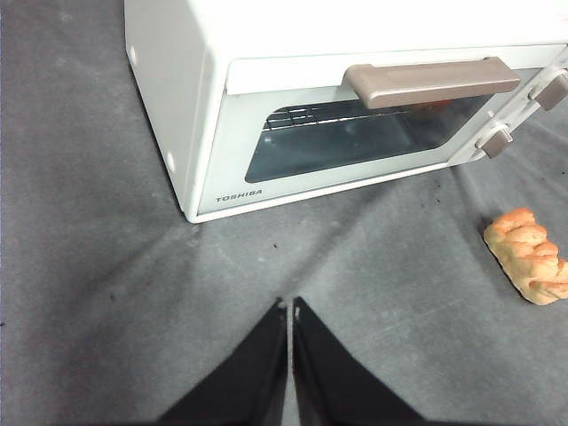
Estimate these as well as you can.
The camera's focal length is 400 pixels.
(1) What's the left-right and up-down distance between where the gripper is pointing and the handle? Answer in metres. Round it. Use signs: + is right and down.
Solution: [0.07, -0.06]
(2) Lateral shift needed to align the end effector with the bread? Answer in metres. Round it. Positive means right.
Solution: 0.24
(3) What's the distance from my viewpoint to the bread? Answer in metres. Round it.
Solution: 0.43
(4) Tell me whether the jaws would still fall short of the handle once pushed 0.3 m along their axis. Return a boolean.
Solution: False
